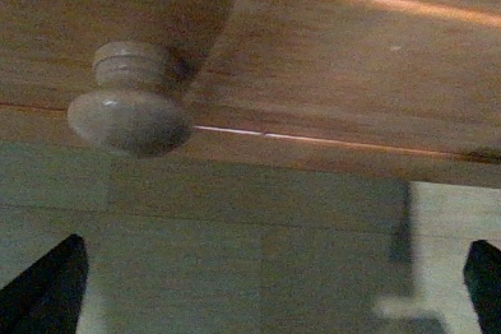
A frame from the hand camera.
Prompt: Find the left/right offset of the round knob at [131, 100] relative to the tips of the gripper.
A. right by 25 millimetres B. left by 25 millimetres
Response: B

Prompt: What's the depth of the round knob at [131, 100] in this frame?
A. 87 millimetres B. 54 millimetres
Response: A

